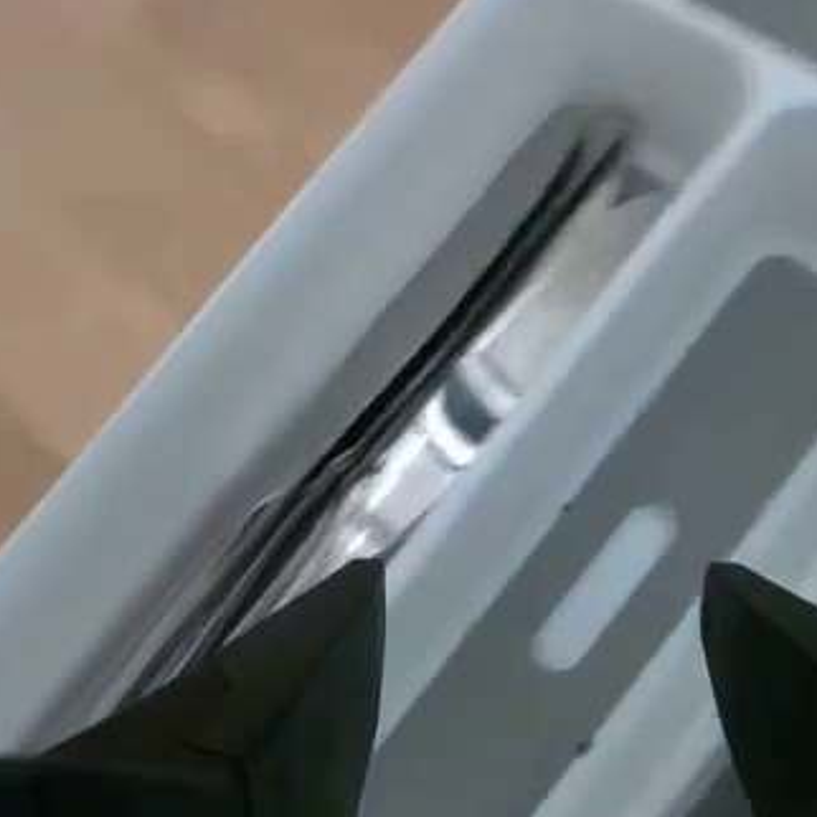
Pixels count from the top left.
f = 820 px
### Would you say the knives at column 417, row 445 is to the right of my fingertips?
no

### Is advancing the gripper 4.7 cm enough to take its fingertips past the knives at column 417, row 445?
no

